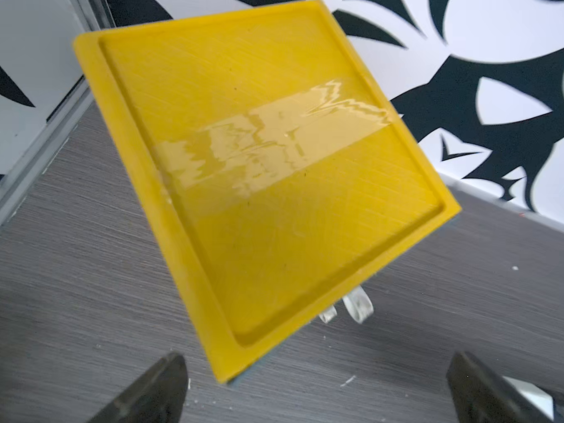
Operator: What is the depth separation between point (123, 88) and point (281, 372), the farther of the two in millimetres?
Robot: Approximately 165 millimetres.
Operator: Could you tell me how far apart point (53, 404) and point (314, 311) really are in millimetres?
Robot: I get 308 millimetres.
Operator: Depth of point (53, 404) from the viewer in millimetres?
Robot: Maybe 298 millimetres.
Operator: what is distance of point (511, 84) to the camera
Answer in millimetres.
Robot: I'd estimate 347 millimetres.
